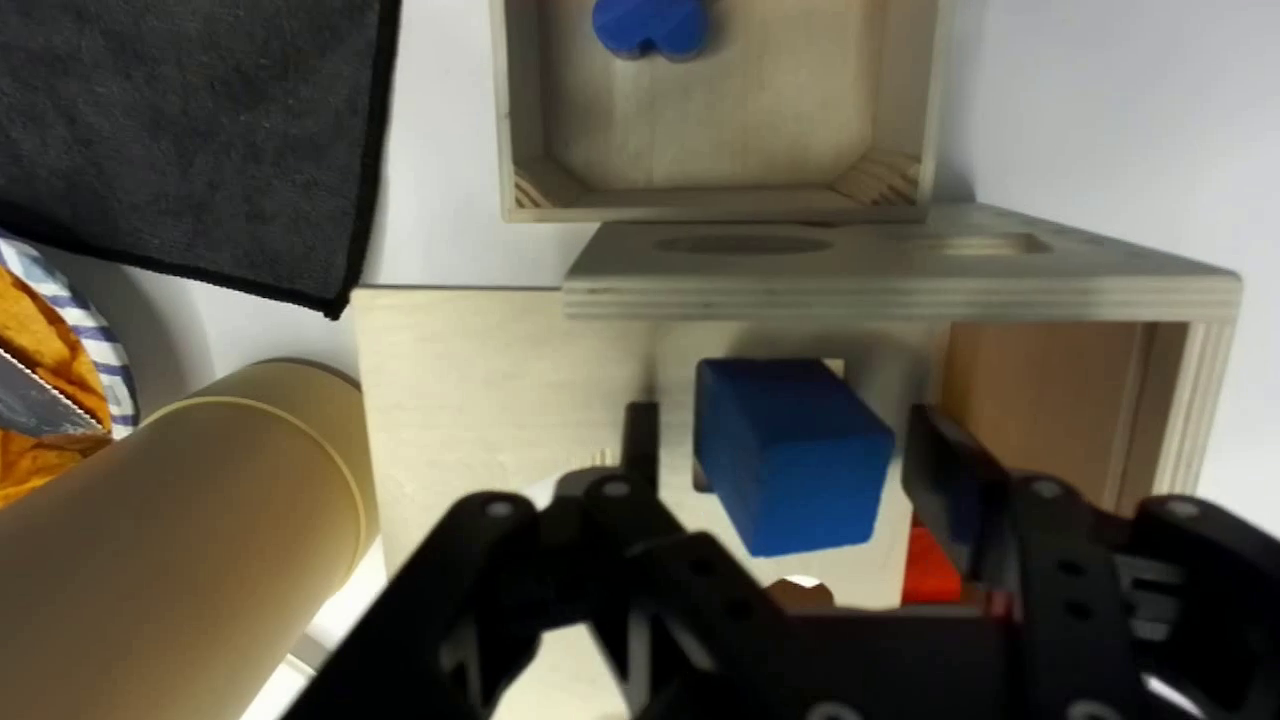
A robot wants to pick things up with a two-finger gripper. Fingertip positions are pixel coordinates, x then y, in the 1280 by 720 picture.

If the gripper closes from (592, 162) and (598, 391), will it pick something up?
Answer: Yes

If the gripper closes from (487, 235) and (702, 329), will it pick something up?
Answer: No

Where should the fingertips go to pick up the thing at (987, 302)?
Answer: [[630, 382], [650, 172]]

